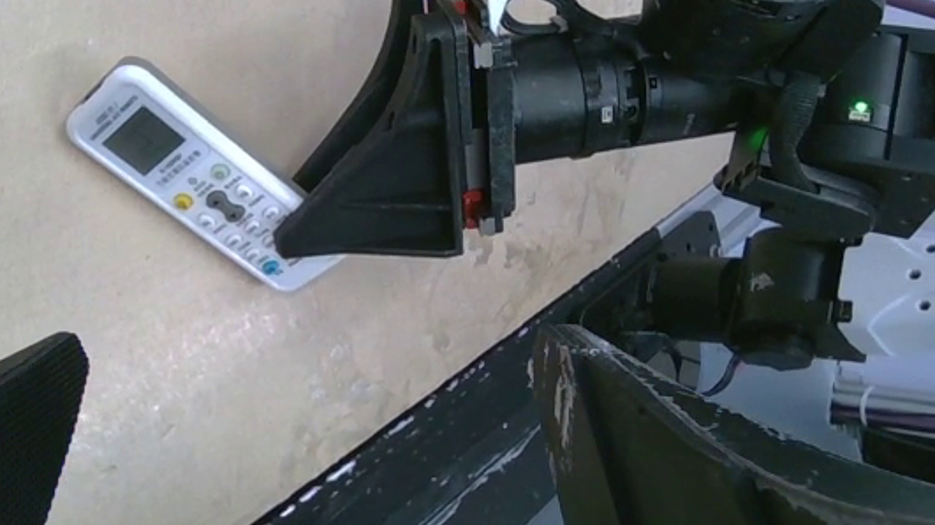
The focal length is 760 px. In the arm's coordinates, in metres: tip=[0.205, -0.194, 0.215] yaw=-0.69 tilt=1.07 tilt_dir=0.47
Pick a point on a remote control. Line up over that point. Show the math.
Remote control: pixel (141, 127)
Where the gripper would land: (41, 308)
Gap right in the picture: about 0.028 m
Gap up in the picture: about 0.073 m
Picture right, in the arm's axes = (cos(yaw), sin(yaw)) = (cos(-0.69), sin(-0.69)) = (0.771, -0.637)
Picture up, in the arm's axes = (-sin(yaw), cos(yaw)) = (0.637, 0.771)
Move = gap right * picture right + gap up * picture up = 0.028 * (0.771, -0.637) + 0.073 * (0.637, 0.771) = (0.068, 0.038) m
Target = tip + move = (0.205, -0.194) + (0.068, 0.038) = (0.273, -0.156) m
Length of the move = sqrt(0.068^2 + 0.038^2) = 0.078 m
Lined up to begin with (within 0.02 m)? 0.078 >= 0.02, so no
